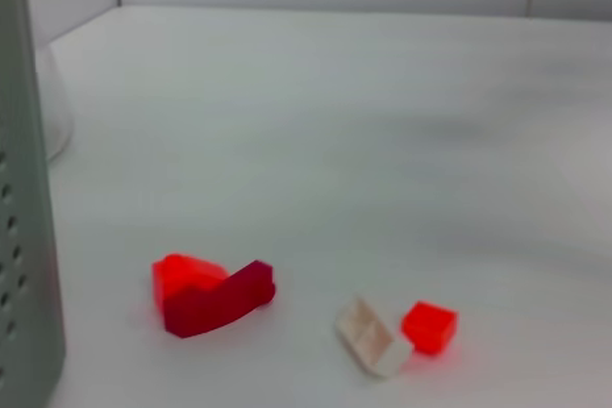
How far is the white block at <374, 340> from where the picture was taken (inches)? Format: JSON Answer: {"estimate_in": 11.5}
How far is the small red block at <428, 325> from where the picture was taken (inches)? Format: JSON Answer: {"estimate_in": 11.6}
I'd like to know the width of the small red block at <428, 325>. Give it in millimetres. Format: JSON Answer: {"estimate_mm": 18}
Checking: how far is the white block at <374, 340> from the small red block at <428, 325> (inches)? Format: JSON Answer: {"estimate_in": 0.8}
